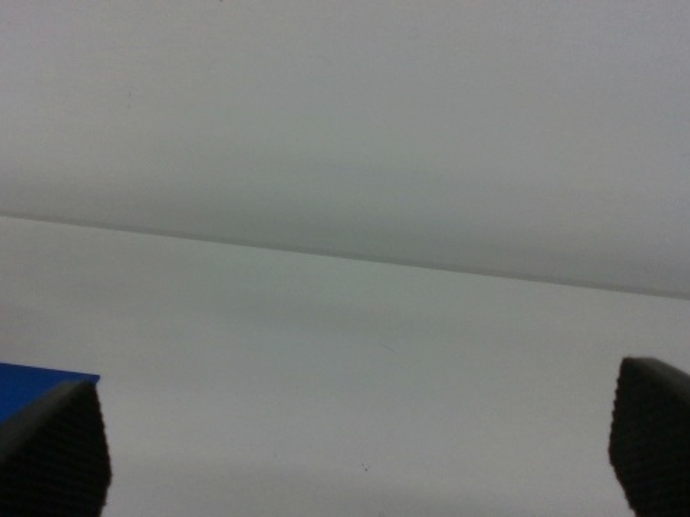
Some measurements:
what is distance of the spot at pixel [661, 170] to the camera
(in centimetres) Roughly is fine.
66 centimetres
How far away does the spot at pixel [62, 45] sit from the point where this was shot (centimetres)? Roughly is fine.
61 centimetres
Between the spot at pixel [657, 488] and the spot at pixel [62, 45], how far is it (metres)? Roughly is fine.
0.64 metres
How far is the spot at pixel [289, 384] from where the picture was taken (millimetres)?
451 millimetres
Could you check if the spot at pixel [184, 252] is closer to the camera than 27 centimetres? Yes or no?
No
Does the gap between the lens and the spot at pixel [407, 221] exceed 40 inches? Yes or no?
No
